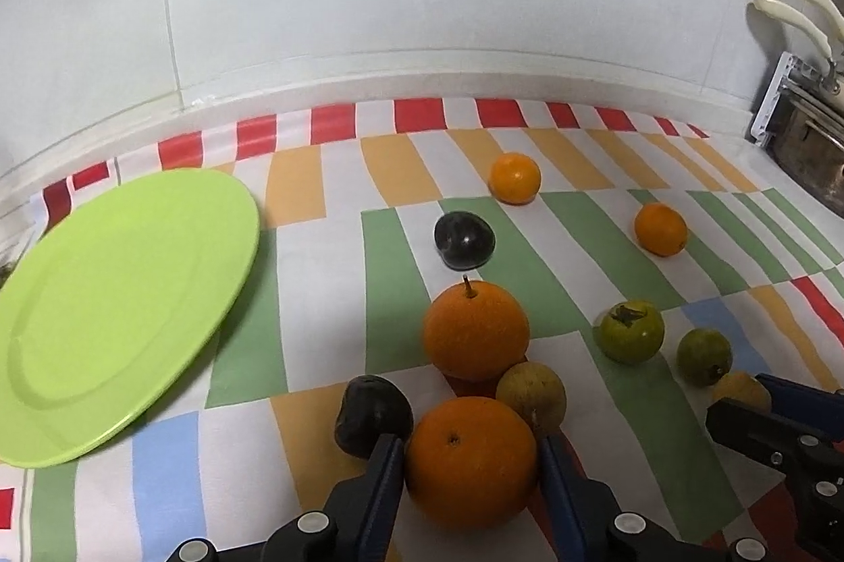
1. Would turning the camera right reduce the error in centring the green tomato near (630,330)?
yes
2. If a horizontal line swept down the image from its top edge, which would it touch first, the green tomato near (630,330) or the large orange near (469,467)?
the green tomato
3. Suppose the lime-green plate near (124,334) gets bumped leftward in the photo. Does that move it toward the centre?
no
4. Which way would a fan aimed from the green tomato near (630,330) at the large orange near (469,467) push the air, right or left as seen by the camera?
left
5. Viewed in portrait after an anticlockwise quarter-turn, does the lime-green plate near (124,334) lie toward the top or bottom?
bottom
